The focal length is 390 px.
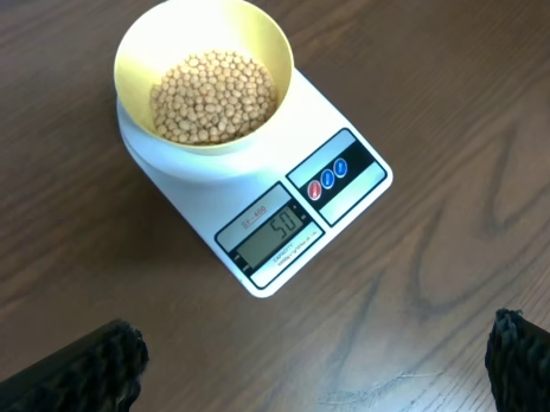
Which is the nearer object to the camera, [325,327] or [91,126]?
[325,327]

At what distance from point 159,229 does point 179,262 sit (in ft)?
0.11

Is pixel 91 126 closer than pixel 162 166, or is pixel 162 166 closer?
pixel 162 166

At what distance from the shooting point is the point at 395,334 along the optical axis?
294mm

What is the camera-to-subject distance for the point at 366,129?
342 mm

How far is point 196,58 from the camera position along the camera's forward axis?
309 millimetres

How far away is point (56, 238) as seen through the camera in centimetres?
32.1

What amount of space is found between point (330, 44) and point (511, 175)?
0.21 m

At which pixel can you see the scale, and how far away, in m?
(343, 195), 0.310 m

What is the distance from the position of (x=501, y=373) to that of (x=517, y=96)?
1.163 feet

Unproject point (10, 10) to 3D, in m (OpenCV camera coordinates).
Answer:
(-0.242, -0.181, 0.381)

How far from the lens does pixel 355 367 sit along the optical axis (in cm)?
28.9

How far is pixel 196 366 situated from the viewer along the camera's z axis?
29.3 cm

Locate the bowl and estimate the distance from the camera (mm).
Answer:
(139, 51), 280 mm

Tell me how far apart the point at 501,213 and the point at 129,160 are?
0.33 metres

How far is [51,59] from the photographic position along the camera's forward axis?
36.6cm

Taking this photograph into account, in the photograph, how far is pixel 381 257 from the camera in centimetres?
31.1

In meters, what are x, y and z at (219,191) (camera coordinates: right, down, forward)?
(-0.042, -0.011, 0.304)

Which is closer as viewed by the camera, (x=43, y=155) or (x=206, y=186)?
(x=206, y=186)
